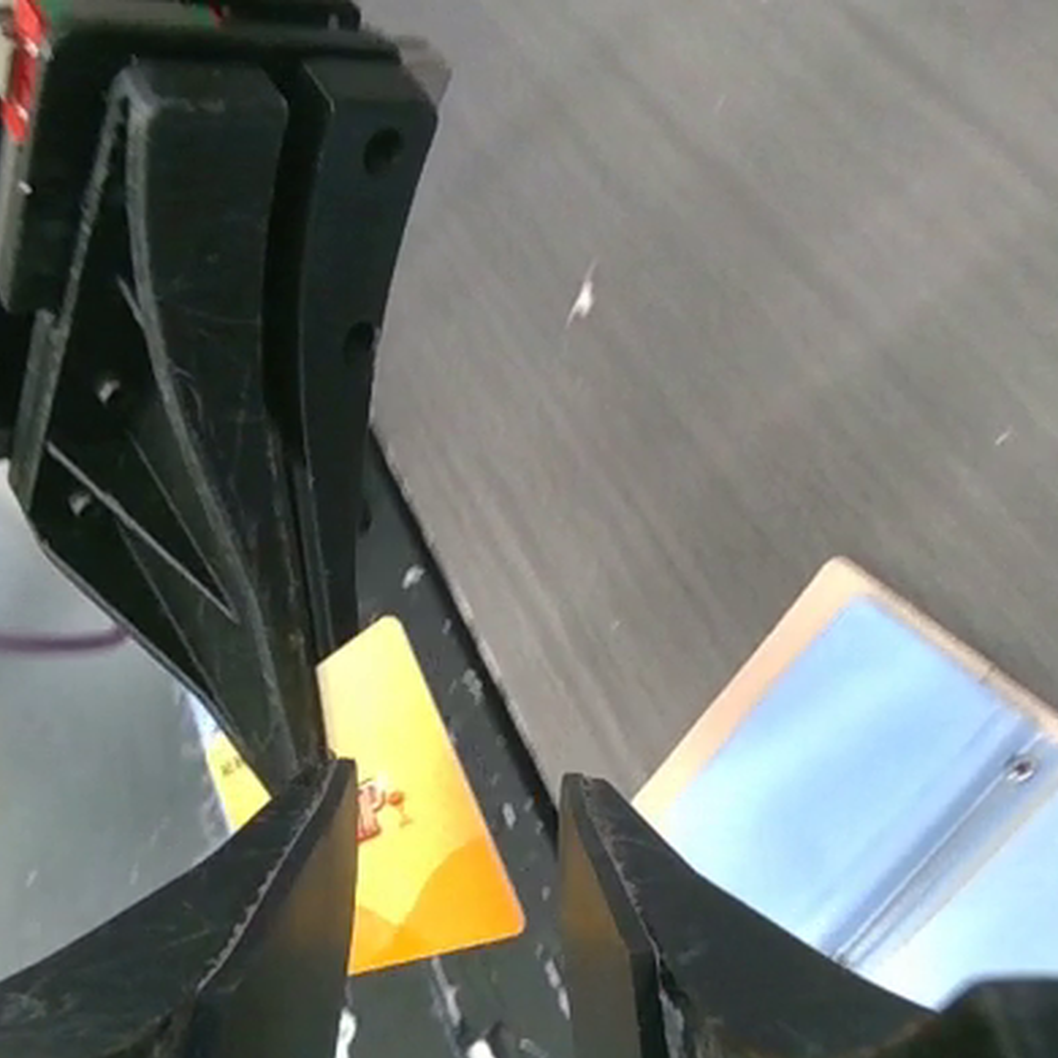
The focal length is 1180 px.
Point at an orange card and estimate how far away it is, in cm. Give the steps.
Position in the image: (435, 907)
Edge pixels: (365, 629), (438, 952)
Apparent span = √((438 - 365)² + (952 - 629)²) = 331 px
Actual span ≈ 5.4 cm
Distance from the camera = focal length × actual span / apparent span = 1180 × 5.4 / 331 = 19.3 cm
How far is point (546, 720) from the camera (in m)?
0.396
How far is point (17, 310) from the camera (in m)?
0.186
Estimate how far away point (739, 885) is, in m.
0.335
